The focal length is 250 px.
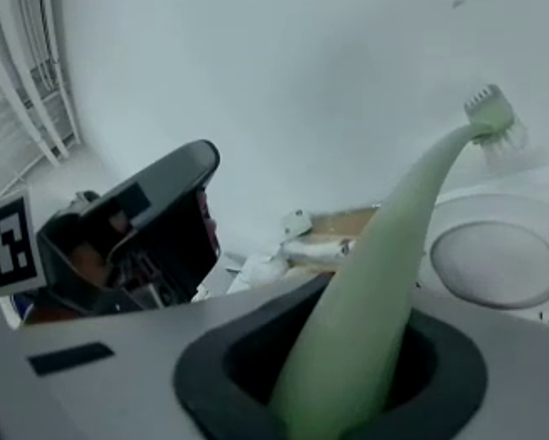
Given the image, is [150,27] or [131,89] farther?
[131,89]

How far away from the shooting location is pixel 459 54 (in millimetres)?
310

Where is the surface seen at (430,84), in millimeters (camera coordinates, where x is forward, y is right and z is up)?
(390, 306, 264)

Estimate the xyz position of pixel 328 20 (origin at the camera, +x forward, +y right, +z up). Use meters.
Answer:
(0.413, 0.093, 0.408)

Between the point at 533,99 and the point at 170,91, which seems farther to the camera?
the point at 170,91

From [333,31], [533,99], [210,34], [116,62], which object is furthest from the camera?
[116,62]

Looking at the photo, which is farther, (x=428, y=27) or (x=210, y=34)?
(x=210, y=34)

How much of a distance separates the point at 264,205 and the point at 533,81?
3.644 ft

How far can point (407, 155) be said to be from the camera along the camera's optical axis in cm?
56.1

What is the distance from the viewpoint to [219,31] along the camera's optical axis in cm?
60.0

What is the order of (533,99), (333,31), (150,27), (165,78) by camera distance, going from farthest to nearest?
(165,78)
(150,27)
(333,31)
(533,99)

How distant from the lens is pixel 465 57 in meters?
0.31

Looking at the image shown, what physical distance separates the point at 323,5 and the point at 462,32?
28.8 cm

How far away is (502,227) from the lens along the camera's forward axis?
1.017 feet

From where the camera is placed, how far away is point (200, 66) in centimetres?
76.0

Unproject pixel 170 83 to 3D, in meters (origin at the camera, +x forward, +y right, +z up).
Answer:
(0.939, -0.451, 0.526)

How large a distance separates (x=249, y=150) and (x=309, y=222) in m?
0.37

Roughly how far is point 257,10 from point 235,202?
39.51 inches

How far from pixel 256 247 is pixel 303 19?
58.24 inches

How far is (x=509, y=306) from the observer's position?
0.42 meters

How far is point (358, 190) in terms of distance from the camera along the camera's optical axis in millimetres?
772

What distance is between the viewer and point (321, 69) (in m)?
0.52

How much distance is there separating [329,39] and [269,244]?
1.27m
